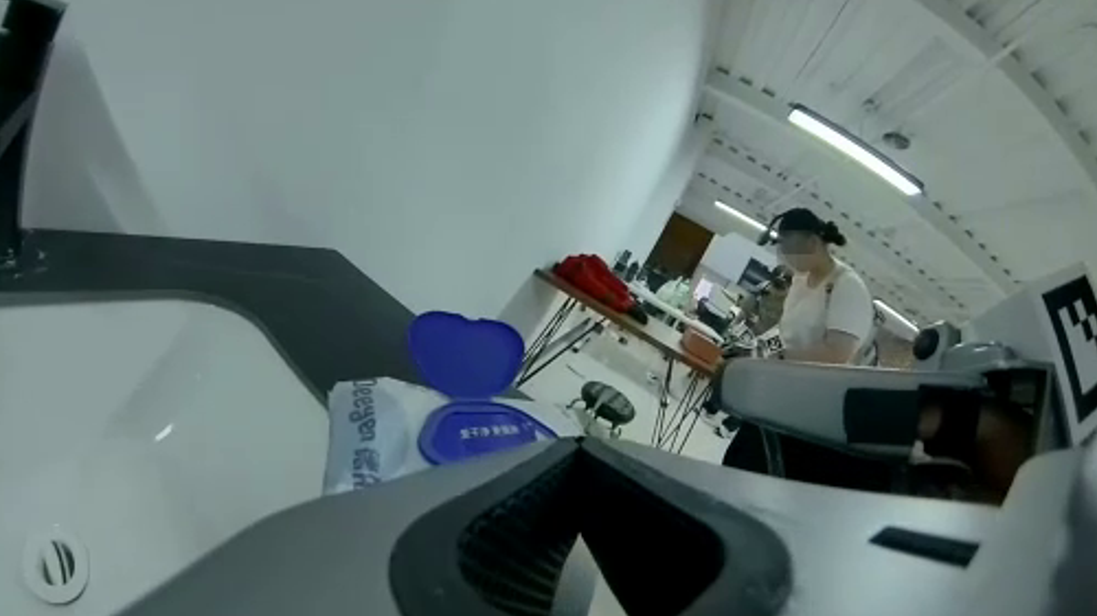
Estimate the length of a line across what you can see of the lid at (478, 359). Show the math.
Physical size ≈ 9.8 cm
Edges: (410, 348), (519, 366)
Apparent size = √((519 - 410)² + (366 - 348)²) = 110 px
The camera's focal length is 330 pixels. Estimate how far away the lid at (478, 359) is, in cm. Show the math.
Depth = focal length × physical size / apparent size = 330 × 9.8 / 110 = 29.4 cm
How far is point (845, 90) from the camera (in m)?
1.977
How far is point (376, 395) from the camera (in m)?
0.199
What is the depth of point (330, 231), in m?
0.410
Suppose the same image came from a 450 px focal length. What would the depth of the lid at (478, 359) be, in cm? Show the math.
Depth = focal length × physical size / apparent size = 450 × 9.8 / 110 = 40.1 cm
